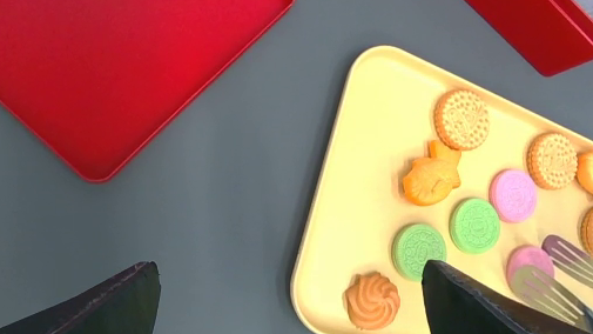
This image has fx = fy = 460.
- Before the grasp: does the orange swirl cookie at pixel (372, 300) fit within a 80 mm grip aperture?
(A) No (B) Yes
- B
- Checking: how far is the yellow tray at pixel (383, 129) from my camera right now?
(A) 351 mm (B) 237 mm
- A
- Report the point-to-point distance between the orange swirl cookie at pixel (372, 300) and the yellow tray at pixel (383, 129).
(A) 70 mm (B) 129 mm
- B
